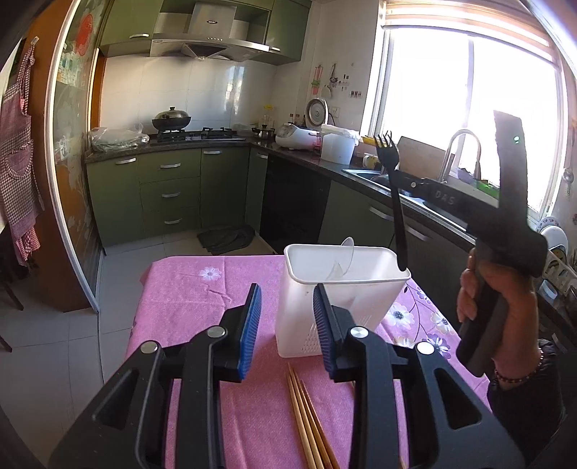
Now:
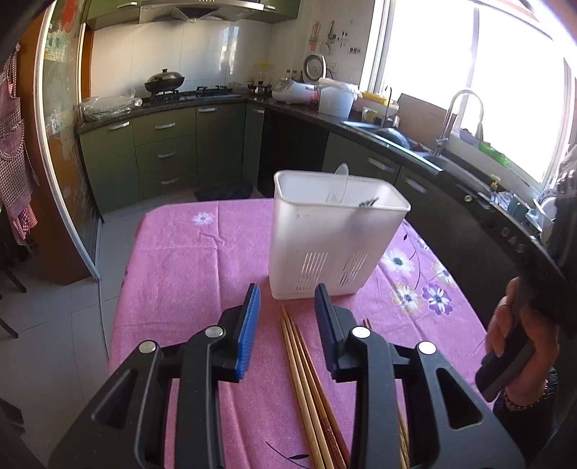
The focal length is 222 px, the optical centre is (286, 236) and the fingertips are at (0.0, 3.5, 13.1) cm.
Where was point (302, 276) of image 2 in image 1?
[308, 339]
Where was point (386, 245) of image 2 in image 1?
[387, 308]
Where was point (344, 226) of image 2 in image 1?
[349, 298]
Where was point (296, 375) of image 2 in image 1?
[300, 424]
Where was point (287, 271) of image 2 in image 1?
[294, 335]
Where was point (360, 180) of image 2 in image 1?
[364, 250]
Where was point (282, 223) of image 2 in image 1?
[292, 298]
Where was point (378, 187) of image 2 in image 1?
[381, 255]
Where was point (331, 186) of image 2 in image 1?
[337, 257]
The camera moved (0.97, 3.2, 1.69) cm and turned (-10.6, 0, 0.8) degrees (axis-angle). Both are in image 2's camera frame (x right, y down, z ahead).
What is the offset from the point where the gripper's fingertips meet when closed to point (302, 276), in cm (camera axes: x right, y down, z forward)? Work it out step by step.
Same point in image 1: (308, 339)
Lens distortion: too large to triangulate
Depth ≈ 25.8 cm
Right of the camera = (x - centre x) × depth / focal length = (302 - 286) × 25.8 / 222 = 1.9 cm
Down from the camera = (y - centre y) × depth / focal length = (276 - 236) × 25.8 / 222 = 4.6 cm
Offset = (right, down, depth) - fingertips = (1.9, 4.6, 25.8) - (0.0, 3.5, 13.1) = (1.9, 1.1, 12.7) cm
If I closed now, would that point be between the fingertips? no
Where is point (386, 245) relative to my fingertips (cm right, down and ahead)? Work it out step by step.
Same point in image 1: (387, 308)
Lens distortion: too large to triangulate
Depth ≈ 24.3 cm
Right of the camera ≈ 11.8 cm
Down from the camera ≈ 1.0 cm
Offset = (right, down, depth) - fingertips = (11.8, 1.0, 24.3) - (0.0, 3.5, 13.1) = (11.8, -2.5, 11.2) cm
If I closed now, would that point be between the fingertips? no
